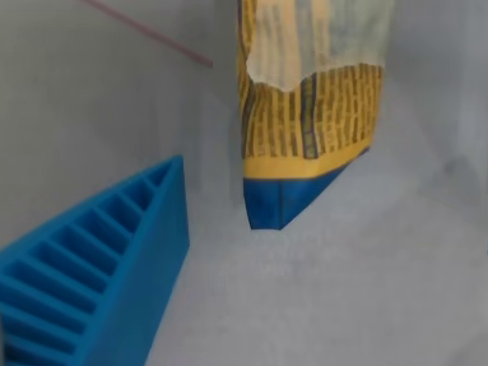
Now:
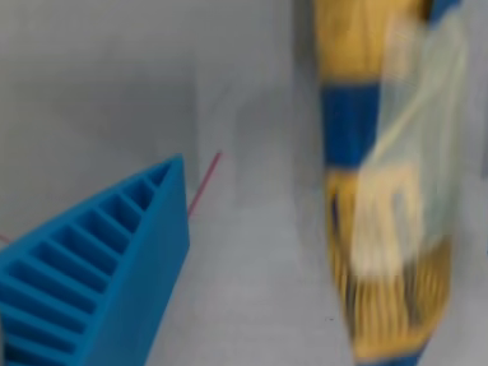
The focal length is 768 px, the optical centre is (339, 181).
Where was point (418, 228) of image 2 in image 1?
moved
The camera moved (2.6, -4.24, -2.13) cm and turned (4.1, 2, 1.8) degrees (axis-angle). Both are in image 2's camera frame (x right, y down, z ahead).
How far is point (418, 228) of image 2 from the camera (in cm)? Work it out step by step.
Match in image 1: it moved, so can't triangulate
Depth by eye ≈ 17.2 cm
